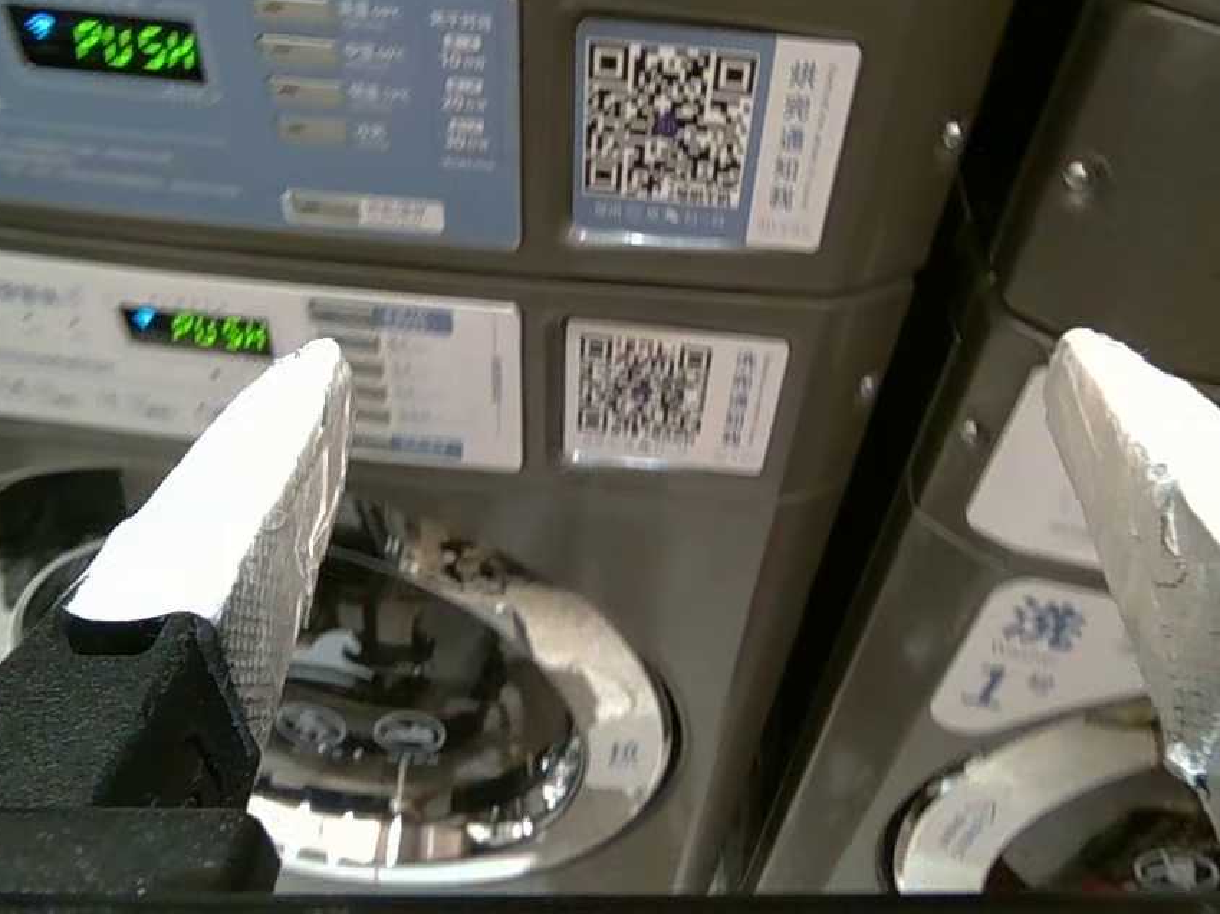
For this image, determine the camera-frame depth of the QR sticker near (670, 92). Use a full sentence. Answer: From the look of it, the QR sticker near (670, 92) is 33.7 centimeters from the camera.
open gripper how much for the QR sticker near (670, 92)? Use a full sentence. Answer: From the image, the width of the QR sticker near (670, 92) is estimated at 6.1 centimeters.
